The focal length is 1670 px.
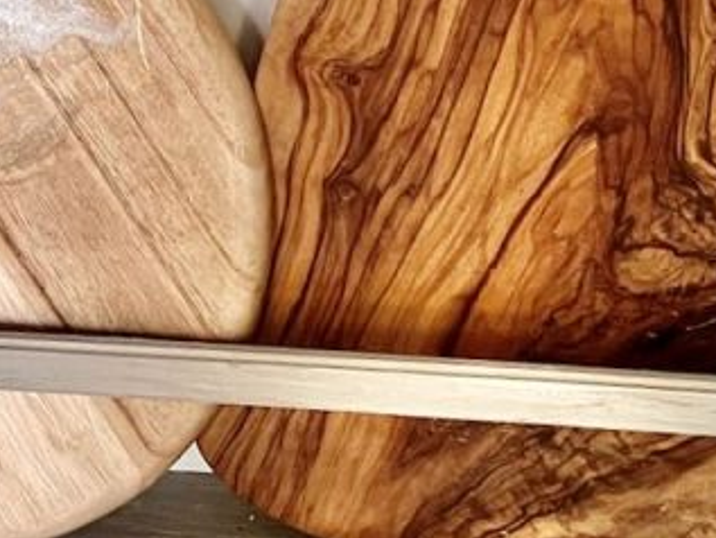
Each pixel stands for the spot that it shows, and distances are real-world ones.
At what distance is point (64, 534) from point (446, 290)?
20cm

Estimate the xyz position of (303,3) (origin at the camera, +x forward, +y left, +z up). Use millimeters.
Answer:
(646, 21, 103)

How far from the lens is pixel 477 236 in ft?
2.18

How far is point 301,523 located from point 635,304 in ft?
0.56

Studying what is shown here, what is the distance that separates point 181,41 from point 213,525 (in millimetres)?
215

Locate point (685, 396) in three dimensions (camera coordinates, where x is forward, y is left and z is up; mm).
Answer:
(603, -118, -46)

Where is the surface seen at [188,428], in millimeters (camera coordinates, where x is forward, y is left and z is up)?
(688, 69, -65)

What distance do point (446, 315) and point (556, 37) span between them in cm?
12

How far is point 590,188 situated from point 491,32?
0.07 meters

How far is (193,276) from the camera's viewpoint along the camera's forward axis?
67cm

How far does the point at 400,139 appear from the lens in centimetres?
66

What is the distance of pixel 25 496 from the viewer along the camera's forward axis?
0.71 meters

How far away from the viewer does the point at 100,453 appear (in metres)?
0.69

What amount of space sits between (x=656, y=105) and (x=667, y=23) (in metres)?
0.03

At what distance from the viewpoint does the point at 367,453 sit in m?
0.70

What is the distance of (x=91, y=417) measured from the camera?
2.27ft

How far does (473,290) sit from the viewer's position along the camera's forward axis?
26.4 inches

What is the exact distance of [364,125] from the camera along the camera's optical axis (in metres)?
0.66
